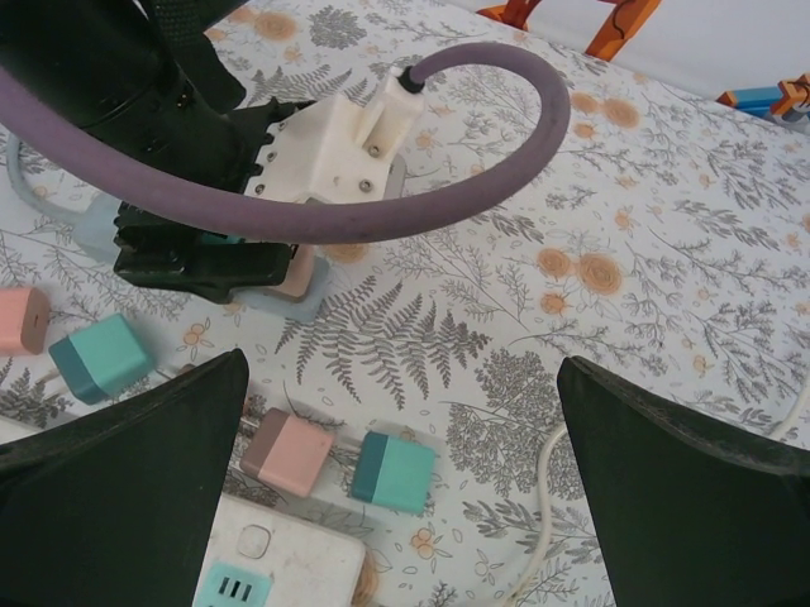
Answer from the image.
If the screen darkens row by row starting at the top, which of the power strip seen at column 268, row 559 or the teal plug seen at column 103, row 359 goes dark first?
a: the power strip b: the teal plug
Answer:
b
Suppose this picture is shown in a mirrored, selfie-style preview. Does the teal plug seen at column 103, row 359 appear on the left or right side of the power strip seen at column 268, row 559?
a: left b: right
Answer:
b
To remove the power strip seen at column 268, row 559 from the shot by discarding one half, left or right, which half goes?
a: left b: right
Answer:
a
